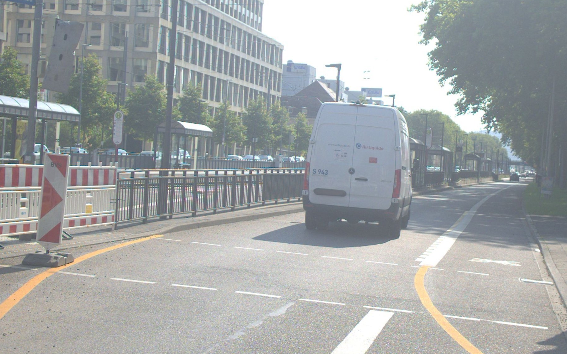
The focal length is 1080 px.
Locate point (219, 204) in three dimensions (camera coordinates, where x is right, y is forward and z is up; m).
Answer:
(-1.36, 22.67, -0.58)

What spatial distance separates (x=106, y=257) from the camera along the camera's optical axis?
1360 cm

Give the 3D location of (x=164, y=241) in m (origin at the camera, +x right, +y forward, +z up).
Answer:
(-1.80, 16.28, -0.98)

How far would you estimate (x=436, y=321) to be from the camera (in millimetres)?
10548

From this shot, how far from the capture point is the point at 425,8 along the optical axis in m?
48.4

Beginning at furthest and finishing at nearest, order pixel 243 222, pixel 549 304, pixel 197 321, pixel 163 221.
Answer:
pixel 243 222
pixel 163 221
pixel 549 304
pixel 197 321

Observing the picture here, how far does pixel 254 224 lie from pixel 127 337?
13191mm

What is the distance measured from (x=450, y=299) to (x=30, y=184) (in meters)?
5.57

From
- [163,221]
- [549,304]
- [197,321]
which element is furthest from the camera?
[163,221]

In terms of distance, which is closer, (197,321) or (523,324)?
(197,321)

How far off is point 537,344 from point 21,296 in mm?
4755

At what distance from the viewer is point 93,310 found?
959 cm

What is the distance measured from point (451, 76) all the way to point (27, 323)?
44568mm

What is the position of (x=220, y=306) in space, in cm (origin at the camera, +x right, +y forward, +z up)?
(-60, 1028, -123)

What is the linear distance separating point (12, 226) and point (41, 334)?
556cm

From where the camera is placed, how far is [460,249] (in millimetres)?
20090

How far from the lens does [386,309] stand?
11.0 metres

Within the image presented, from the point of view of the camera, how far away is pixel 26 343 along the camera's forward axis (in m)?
7.96

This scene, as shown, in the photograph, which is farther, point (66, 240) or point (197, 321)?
point (66, 240)

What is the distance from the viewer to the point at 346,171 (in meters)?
20.8

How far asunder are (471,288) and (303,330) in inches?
191

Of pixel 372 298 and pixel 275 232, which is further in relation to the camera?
pixel 275 232

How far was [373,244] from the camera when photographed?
1956cm
